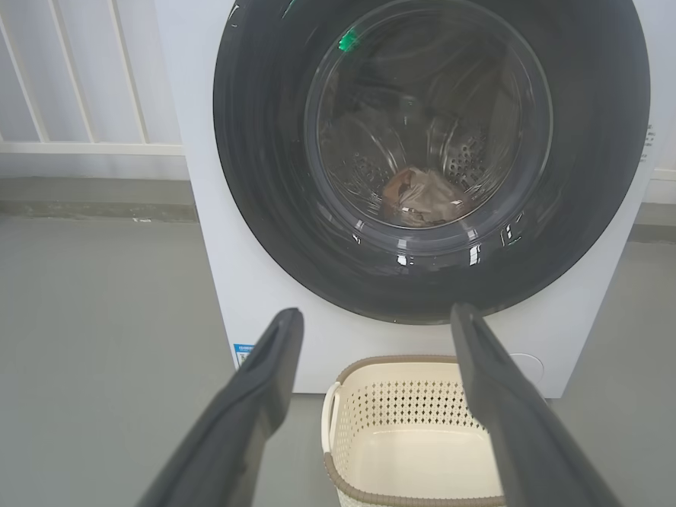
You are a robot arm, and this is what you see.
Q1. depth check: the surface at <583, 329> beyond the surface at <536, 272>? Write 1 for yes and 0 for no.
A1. 1

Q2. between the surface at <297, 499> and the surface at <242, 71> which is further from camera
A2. the surface at <297, 499>

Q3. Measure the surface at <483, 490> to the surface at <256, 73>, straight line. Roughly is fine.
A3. about 601mm

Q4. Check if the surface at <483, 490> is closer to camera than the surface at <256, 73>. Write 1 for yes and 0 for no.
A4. 0

